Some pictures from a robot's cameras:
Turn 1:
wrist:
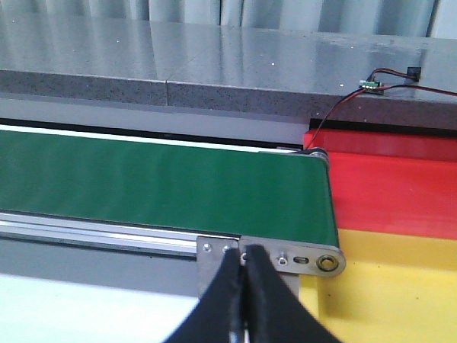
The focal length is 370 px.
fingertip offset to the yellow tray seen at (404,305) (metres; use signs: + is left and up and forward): (-0.134, -0.147, 0.166)
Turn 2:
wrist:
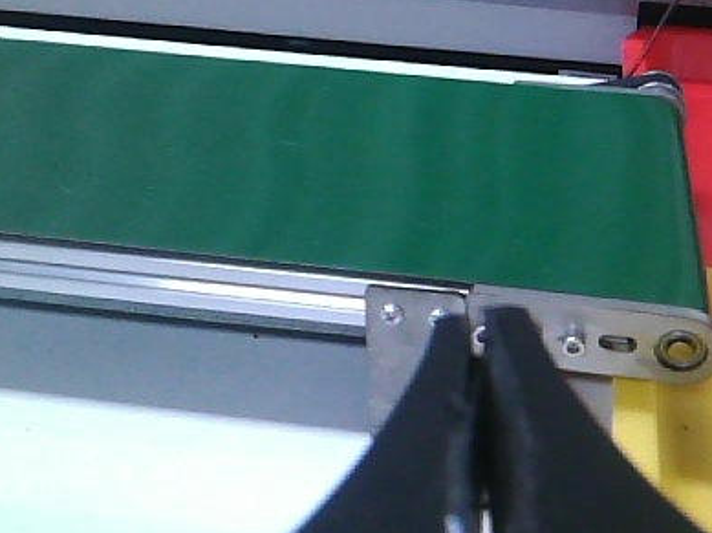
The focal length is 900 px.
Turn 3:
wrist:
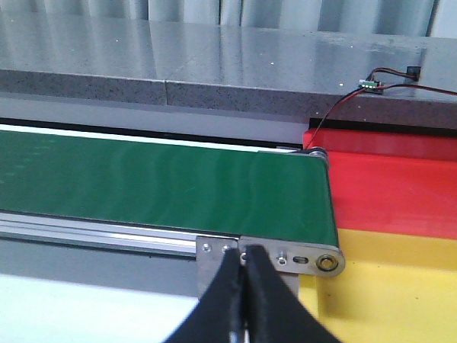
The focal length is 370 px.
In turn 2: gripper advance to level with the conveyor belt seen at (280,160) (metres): 0.229
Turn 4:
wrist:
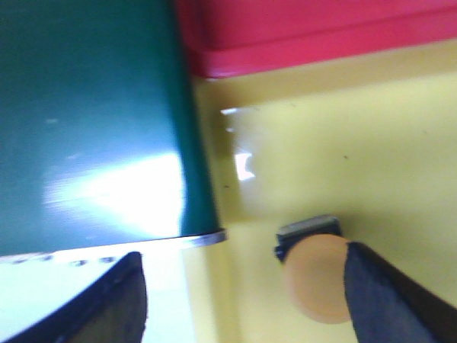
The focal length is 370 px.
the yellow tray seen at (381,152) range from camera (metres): 0.233
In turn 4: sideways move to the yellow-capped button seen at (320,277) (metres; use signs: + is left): -0.030
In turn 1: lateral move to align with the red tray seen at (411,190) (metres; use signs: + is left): -0.215
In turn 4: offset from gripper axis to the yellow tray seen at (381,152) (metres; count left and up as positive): (-0.082, 0.002)
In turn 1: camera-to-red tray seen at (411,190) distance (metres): 0.488
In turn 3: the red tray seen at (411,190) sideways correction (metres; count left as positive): -0.214
